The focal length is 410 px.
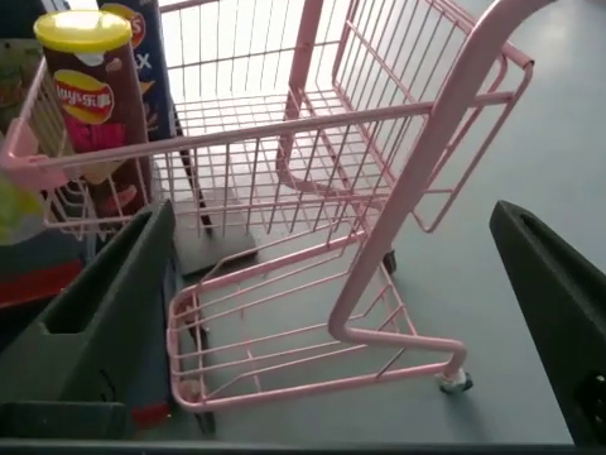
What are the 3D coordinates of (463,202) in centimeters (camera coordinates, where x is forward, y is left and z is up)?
(135.6, -52.2, 7.9)

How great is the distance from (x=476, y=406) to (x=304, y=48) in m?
0.848

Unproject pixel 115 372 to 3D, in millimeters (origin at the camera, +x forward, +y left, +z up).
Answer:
(83, 38, -29)

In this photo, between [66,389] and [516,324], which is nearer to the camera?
[66,389]

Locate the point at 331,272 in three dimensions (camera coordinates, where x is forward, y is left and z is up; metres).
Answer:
(1.146, -0.077, -0.124)

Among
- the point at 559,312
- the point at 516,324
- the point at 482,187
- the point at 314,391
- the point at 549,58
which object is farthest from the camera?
the point at 549,58

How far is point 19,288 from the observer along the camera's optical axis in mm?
552

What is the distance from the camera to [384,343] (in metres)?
0.672

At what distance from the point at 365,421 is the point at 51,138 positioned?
0.821 meters

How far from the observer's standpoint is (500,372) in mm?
1003

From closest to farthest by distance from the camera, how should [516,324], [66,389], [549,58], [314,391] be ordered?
1. [66,389]
2. [314,391]
3. [516,324]
4. [549,58]

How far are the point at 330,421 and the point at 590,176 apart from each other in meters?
1.258

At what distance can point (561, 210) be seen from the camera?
1363 millimetres

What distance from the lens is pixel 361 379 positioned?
0.832m

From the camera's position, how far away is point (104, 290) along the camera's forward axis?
9.0 centimetres

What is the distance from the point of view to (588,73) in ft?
6.258

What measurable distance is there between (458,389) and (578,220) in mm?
774

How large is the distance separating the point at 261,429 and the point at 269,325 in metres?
0.241

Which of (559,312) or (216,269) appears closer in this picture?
(559,312)

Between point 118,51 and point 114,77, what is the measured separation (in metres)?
0.021

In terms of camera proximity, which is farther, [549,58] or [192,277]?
[549,58]

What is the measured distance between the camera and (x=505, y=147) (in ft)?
5.102

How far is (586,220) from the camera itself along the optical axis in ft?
4.395
